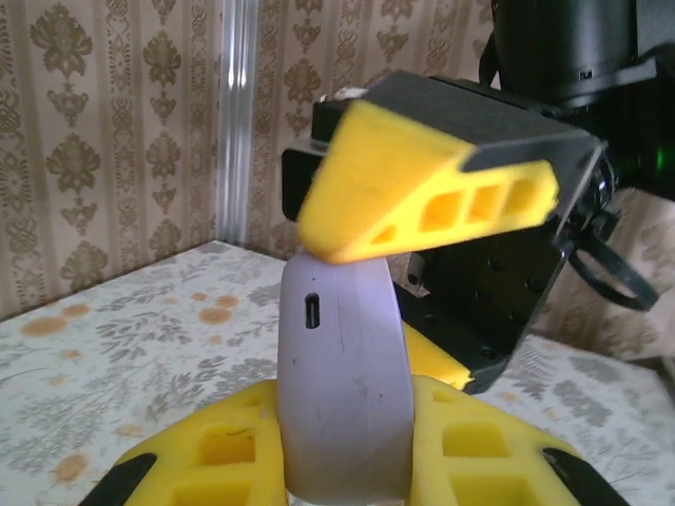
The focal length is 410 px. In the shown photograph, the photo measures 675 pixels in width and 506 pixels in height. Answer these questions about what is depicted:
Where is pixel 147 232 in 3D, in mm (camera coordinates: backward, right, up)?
(-627, -297, 33)

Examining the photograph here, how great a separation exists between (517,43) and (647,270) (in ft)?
1.683

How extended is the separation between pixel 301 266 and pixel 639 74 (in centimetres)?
17.6

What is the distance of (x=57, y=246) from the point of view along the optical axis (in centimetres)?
50.1

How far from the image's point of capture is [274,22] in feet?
2.163

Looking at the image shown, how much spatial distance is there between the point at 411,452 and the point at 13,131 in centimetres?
52.9

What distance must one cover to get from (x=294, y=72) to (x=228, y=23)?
0.130 m

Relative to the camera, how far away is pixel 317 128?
0.189 m

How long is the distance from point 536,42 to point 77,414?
0.416 metres

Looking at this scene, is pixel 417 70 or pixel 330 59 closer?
pixel 417 70

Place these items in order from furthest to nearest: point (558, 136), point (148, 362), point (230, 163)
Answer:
point (230, 163) → point (148, 362) → point (558, 136)

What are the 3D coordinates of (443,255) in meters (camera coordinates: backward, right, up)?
(-0.171, 0.043, -0.001)

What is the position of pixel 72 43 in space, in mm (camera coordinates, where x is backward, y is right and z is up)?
(-458, -303, 237)

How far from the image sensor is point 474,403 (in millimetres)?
75

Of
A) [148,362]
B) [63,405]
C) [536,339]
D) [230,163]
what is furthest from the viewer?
[230,163]

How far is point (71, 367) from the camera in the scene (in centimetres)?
39.4

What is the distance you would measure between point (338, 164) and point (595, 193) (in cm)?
12.0

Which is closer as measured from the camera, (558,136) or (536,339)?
(558,136)

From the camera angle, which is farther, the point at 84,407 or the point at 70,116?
the point at 70,116

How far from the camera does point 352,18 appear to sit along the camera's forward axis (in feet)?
2.008

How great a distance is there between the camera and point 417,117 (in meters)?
0.091

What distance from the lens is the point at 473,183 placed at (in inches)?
3.48

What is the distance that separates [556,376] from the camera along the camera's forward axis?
48.8 centimetres
